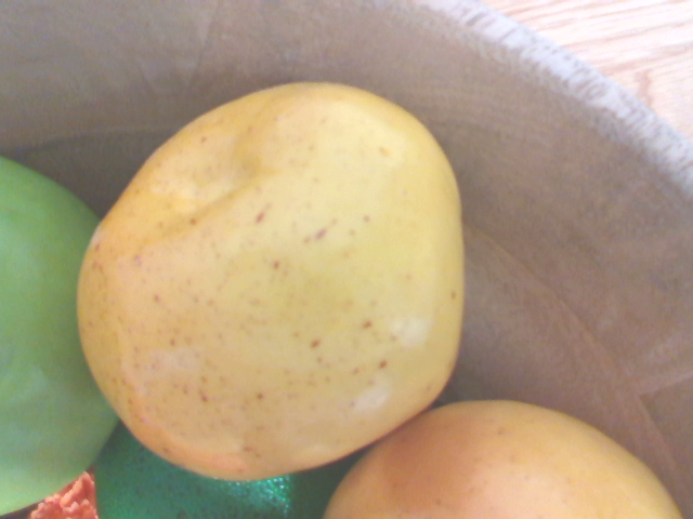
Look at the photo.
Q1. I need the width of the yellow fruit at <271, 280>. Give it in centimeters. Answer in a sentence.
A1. Side to side, the width of the yellow fruit at <271, 280> is about 7.0 cm.

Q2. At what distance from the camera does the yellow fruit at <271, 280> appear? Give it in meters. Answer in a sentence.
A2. From the viewpoint of this photo, the yellow fruit at <271, 280> is 0.099 m away.

